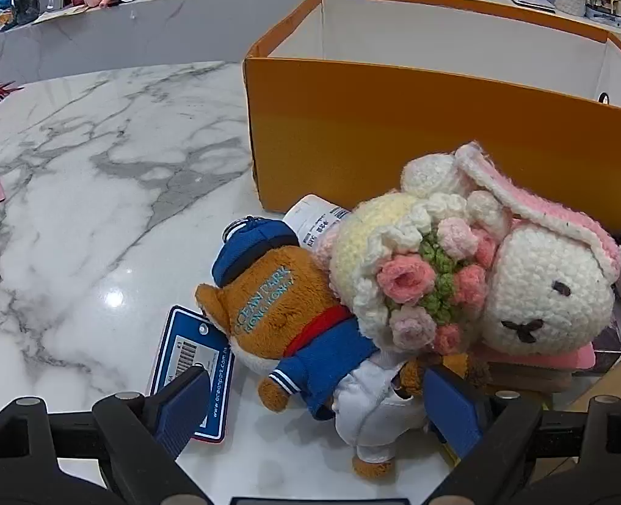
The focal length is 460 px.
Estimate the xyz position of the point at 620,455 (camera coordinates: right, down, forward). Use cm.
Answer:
(5.6, 3.6, 6.3)

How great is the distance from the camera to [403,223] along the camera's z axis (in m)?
0.14

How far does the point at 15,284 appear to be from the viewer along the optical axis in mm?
284

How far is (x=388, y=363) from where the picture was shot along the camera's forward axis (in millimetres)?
156

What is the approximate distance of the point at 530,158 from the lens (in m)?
0.22

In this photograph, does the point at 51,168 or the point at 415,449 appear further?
the point at 51,168

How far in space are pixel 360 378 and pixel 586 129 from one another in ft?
0.56

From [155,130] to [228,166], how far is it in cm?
11.0

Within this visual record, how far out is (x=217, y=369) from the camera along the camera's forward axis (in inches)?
7.83

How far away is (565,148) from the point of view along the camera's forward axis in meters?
0.21

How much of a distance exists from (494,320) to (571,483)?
0.09 metres

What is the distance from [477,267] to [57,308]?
258mm

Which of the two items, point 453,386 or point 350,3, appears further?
point 350,3

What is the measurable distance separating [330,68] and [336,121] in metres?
0.03

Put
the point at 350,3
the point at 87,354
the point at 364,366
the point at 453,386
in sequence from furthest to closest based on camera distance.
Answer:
the point at 350,3
the point at 87,354
the point at 364,366
the point at 453,386

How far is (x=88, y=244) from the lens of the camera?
1.027ft

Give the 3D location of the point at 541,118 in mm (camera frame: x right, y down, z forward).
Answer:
(115, -69, 202)

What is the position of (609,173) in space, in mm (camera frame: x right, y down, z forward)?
(164, -46, 212)

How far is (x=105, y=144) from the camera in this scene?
413 mm

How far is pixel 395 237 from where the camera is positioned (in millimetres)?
140

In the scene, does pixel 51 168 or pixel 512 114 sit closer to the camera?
pixel 512 114

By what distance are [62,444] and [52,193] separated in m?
0.34

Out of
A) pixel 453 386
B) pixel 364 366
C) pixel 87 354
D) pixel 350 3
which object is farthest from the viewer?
pixel 350 3
